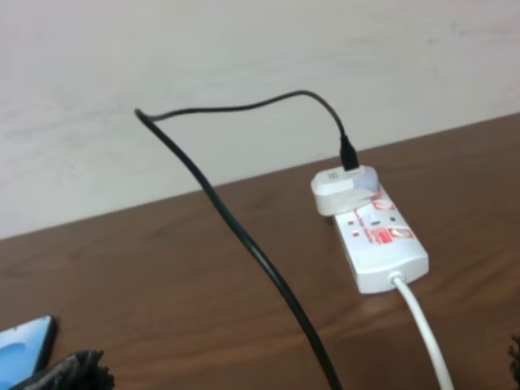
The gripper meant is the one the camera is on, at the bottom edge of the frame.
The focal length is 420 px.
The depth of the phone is 0.372 m.
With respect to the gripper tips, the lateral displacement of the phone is 0.259 m left.
